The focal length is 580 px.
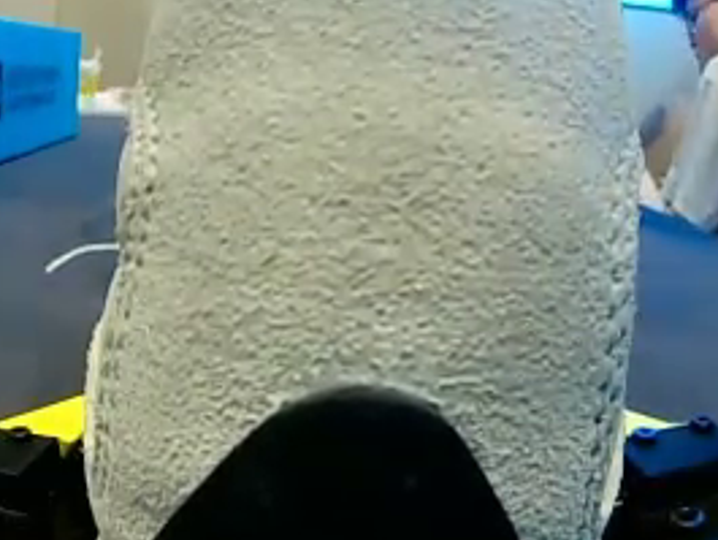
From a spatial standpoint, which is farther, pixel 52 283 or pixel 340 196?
pixel 52 283

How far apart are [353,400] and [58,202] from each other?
38.4 cm

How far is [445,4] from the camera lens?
5.8 centimetres

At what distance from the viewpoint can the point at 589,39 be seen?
0.062m

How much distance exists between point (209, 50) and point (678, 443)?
8.8 cm

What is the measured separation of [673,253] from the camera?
0.368 metres

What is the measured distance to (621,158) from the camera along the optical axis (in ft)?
0.209

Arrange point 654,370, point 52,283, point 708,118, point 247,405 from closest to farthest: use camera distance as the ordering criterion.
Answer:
1. point 247,405
2. point 654,370
3. point 52,283
4. point 708,118

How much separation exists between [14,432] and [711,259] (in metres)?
0.418

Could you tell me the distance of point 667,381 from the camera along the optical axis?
0.648 ft

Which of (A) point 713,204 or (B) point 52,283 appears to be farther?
(A) point 713,204

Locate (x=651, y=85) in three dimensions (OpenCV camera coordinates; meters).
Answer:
(1.042, -0.609, 1.756)

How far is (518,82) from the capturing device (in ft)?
0.195

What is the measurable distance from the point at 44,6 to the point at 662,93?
2.658 meters

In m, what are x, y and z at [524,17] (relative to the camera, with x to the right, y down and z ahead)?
(0.020, -0.028, 0.060)

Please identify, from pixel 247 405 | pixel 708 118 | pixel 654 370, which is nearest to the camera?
pixel 247 405

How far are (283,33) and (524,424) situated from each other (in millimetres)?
50

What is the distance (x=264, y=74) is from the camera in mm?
58

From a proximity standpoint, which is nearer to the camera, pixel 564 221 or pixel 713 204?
pixel 564 221

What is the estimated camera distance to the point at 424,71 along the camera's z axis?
0.058 metres

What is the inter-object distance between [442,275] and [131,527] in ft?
0.152

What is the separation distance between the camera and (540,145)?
0.196 ft

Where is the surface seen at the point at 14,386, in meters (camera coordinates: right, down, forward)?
(-0.108, 0.041, 0.158)
